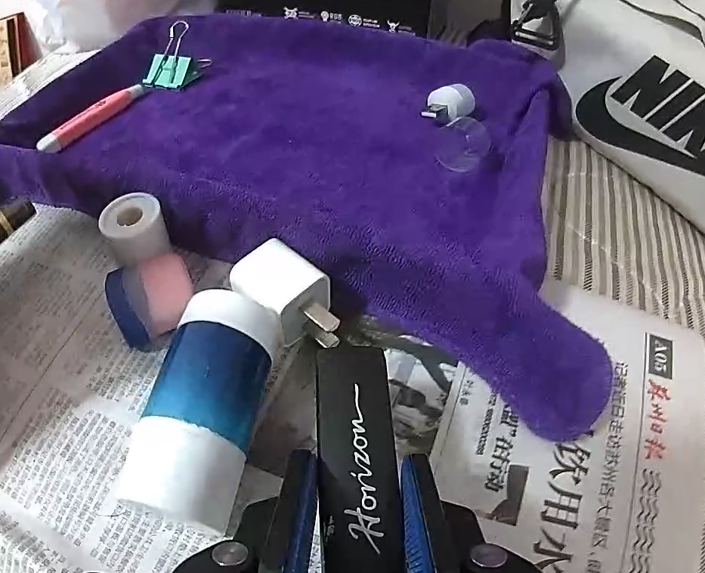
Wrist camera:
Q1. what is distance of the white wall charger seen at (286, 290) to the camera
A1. 16.2 cm

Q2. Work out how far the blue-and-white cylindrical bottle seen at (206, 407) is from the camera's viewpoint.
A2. 12.8 cm

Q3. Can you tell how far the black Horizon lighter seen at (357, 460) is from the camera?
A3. 11.3 cm

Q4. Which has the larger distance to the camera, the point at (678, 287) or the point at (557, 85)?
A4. the point at (557, 85)

